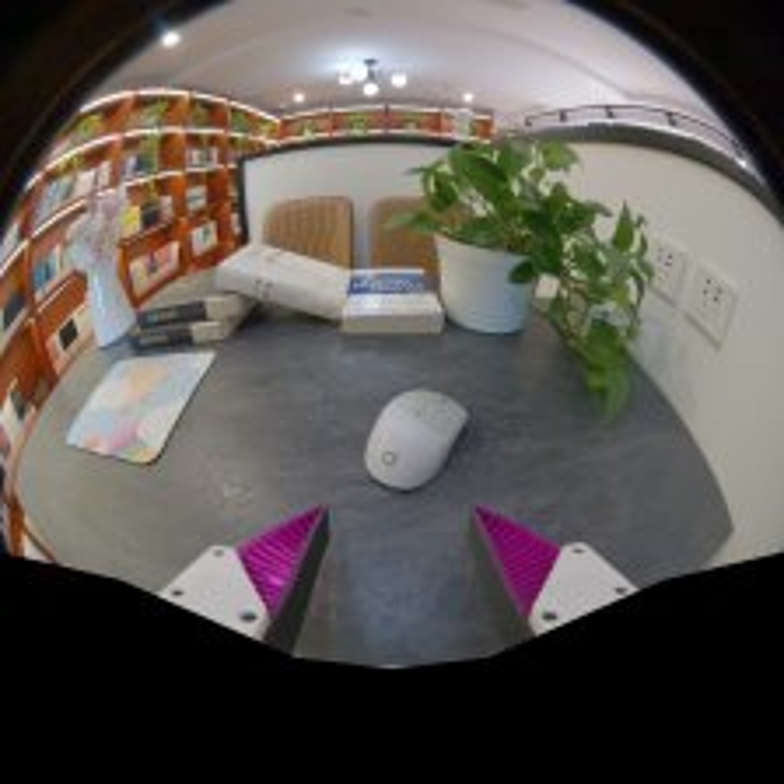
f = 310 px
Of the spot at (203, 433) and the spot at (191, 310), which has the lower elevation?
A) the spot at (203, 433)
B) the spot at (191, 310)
A
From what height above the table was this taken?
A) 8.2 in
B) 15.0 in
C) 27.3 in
A
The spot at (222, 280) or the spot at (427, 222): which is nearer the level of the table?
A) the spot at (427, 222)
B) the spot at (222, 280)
B
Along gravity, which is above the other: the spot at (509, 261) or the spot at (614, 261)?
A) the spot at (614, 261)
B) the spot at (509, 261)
A
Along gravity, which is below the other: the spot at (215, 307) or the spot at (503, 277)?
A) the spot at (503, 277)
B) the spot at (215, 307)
B
